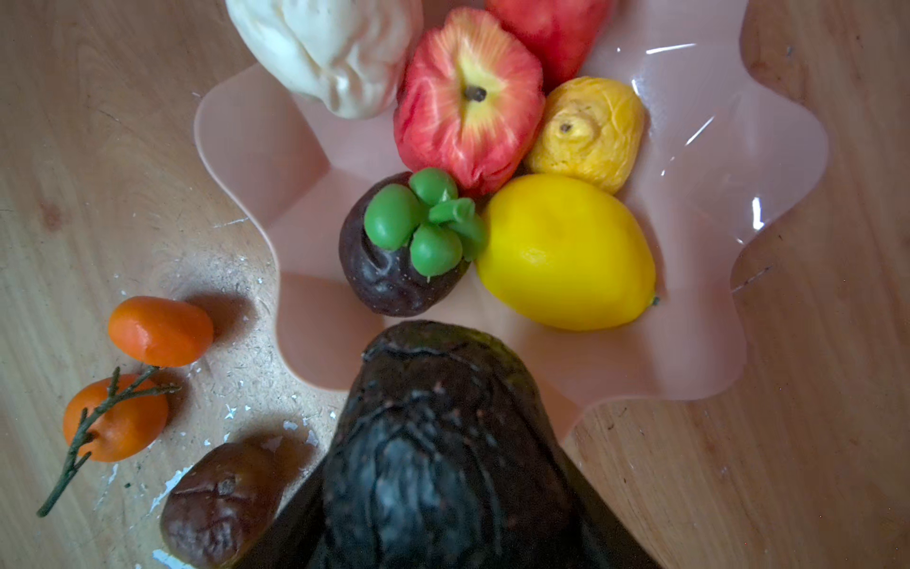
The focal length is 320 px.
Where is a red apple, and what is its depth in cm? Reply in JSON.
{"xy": [468, 97], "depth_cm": 12.7}
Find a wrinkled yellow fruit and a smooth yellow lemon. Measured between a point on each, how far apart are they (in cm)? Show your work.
Wrinkled yellow fruit: at (588, 130), depth: about 13.7 cm
Smooth yellow lemon: at (567, 251), depth: about 12.8 cm
Difference in the image plane: about 5.0 cm
Depth difference = 13.7 - 12.8 = 0.9 cm
Straight-line distance = sqrt(difference in the image plane^2 + depth difference^2) = sqrt(5.0^2 + 0.9^2) = 5.1 cm
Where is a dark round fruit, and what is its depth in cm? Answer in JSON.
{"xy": [403, 251], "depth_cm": 12.5}
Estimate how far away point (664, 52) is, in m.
0.161
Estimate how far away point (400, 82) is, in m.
0.133
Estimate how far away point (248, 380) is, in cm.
20.1
